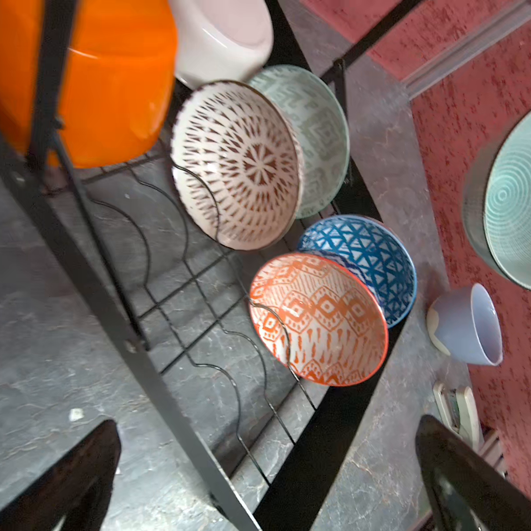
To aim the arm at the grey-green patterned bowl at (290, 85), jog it 22 millimeters right and 100 millimeters up.
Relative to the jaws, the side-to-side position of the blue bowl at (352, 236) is 80 millimeters right.
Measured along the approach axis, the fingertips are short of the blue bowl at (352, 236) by 191 millimeters.
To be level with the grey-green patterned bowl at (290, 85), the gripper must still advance 216 millimeters.
